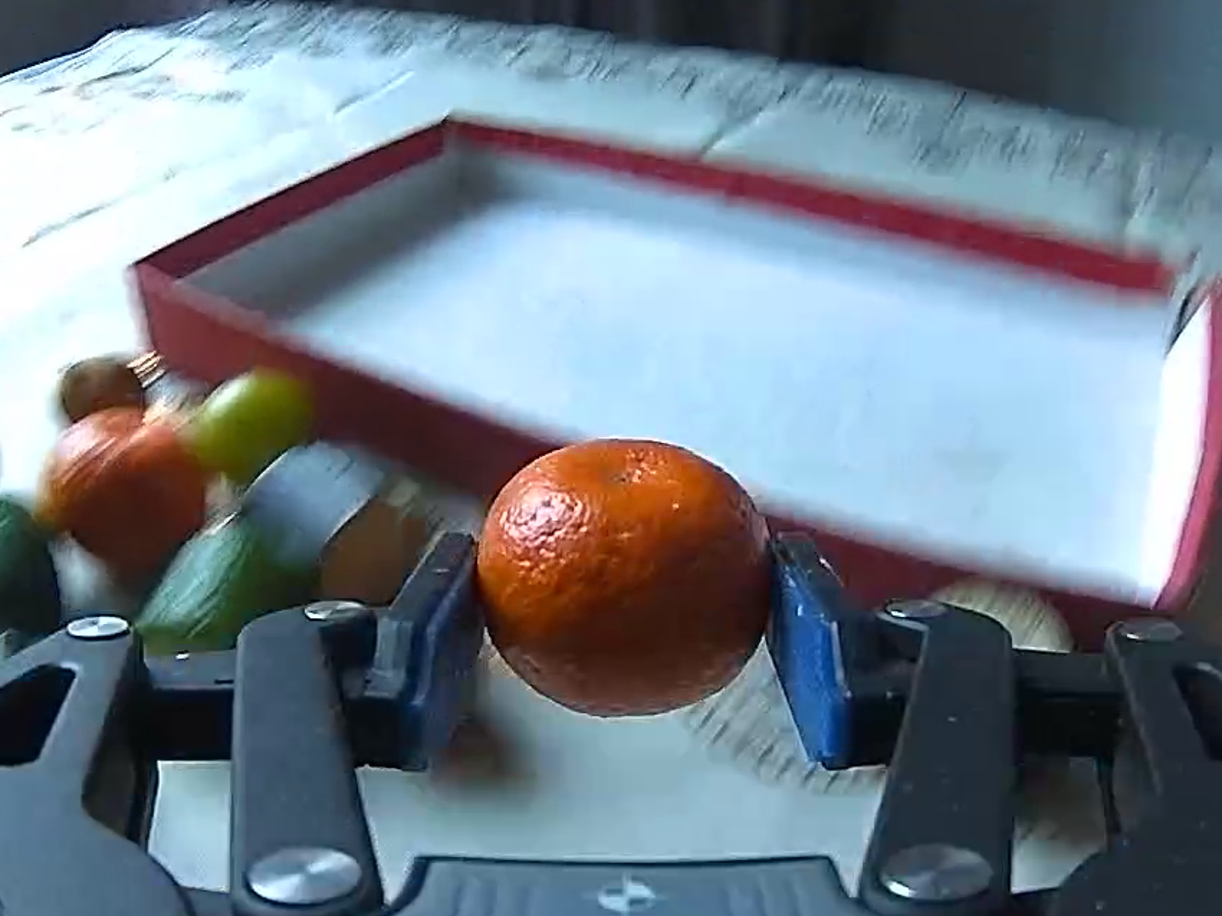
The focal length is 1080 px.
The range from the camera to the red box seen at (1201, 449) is 262 millimeters.
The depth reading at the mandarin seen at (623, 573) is 117 millimeters.
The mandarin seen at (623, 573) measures 34 millimeters across.
